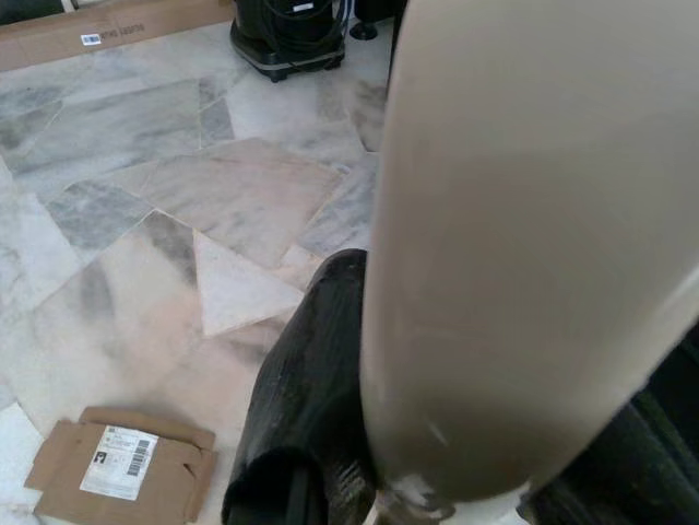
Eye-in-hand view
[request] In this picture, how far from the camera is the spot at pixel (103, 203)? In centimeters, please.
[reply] 98.0cm.
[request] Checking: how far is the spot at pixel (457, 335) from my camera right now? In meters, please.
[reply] 0.060m.
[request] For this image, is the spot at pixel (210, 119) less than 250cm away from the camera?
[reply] Yep.
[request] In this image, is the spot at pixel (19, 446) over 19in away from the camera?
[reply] Yep.
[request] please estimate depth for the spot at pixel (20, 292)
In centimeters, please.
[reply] 85.8cm.
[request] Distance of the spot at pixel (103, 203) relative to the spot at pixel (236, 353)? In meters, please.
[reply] 0.486m.
